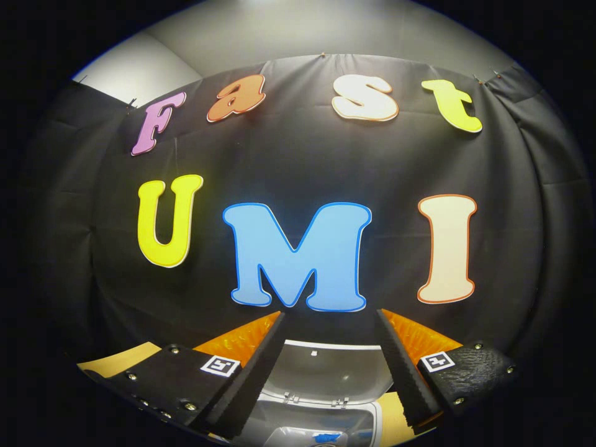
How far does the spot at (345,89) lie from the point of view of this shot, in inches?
~17.3 in
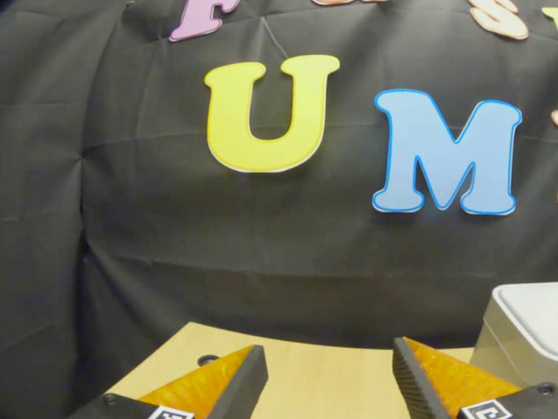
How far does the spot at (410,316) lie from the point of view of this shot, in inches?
~25.8 in
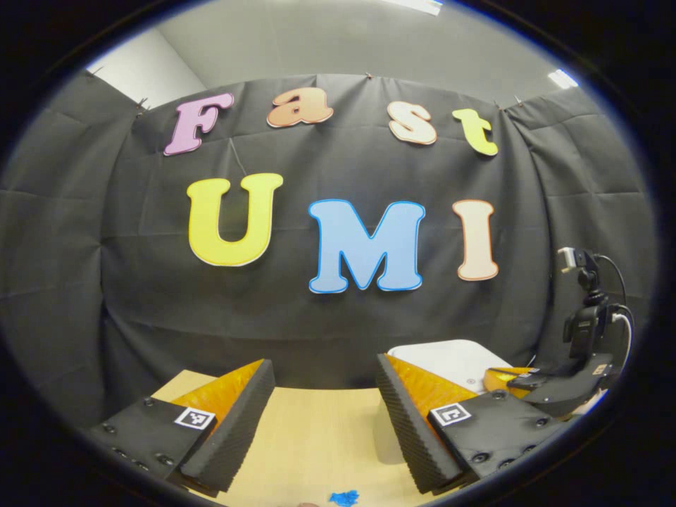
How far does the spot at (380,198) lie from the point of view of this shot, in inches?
~30.8 in
